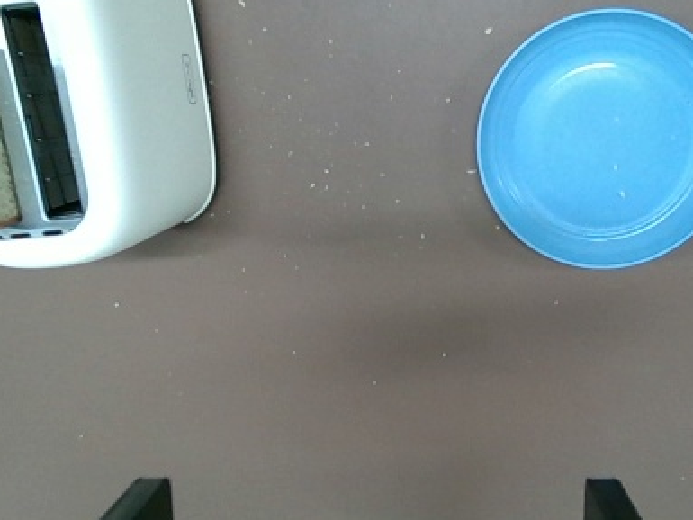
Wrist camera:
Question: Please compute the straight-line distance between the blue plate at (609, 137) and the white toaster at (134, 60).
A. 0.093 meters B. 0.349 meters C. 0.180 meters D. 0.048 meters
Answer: B.

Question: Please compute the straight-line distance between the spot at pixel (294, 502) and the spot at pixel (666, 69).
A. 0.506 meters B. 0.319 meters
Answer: A.

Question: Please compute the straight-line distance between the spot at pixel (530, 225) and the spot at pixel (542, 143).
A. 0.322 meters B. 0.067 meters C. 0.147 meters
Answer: B.

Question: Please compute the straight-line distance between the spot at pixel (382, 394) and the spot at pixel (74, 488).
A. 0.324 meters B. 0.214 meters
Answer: A.

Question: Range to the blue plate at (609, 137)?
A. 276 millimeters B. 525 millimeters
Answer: B.

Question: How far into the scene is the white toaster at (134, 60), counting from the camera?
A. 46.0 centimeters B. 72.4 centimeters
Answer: A.

